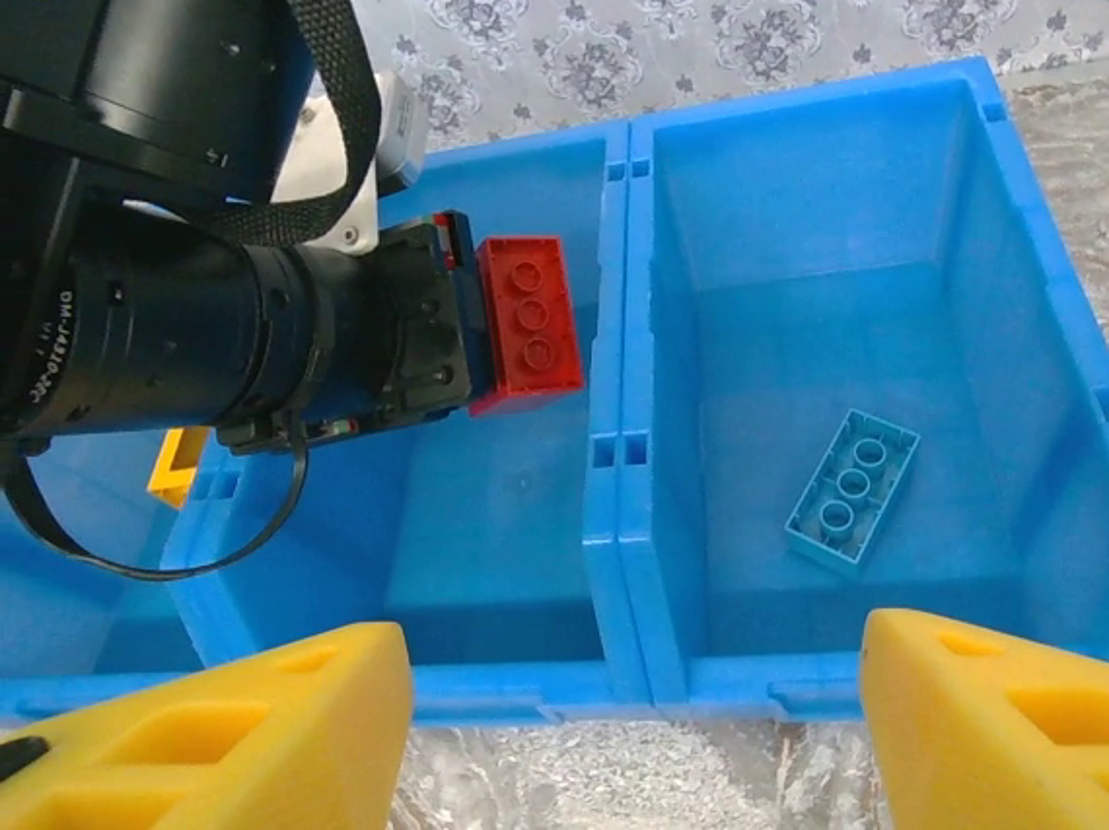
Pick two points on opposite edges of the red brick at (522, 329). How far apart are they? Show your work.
Real size ~ 5.9 cm
Opposite edges: (517, 238), (527, 397)
Apparent size = sqrt((527 - 517)**2 + (397 - 238)**2) = 159 px
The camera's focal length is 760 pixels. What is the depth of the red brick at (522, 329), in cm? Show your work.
Distance = focal length * real size / apparent size = 760 * 5.9 / 159 = 28.2 cm
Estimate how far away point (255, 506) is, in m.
0.276
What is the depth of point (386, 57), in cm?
50.2
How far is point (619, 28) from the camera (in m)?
0.480
